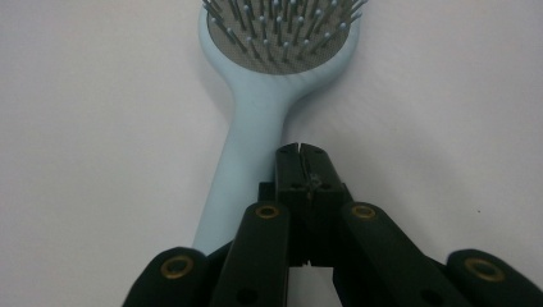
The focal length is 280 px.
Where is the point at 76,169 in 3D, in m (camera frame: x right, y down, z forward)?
(-0.083, 0.007, 0.117)

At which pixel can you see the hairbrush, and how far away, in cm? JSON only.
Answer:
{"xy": [256, 128], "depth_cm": 9.2}

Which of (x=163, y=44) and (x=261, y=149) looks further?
(x=163, y=44)

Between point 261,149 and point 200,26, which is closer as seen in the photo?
point 261,149

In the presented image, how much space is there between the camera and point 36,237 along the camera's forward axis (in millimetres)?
109

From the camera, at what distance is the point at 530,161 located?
12.8 centimetres

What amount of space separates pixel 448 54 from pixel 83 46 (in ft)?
0.600

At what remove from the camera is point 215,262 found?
0.200ft

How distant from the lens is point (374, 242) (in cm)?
5.8

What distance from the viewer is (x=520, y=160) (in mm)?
128

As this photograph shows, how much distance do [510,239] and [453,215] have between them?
25mm

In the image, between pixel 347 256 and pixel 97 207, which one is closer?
pixel 347 256

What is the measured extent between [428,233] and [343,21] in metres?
0.092

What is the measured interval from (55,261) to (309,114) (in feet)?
0.393

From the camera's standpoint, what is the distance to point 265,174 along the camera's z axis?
0.290ft

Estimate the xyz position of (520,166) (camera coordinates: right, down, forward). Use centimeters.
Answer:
(11.4, 0.6, 12.7)

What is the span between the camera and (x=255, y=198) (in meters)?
0.087

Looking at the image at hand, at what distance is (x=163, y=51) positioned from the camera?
0.135 m
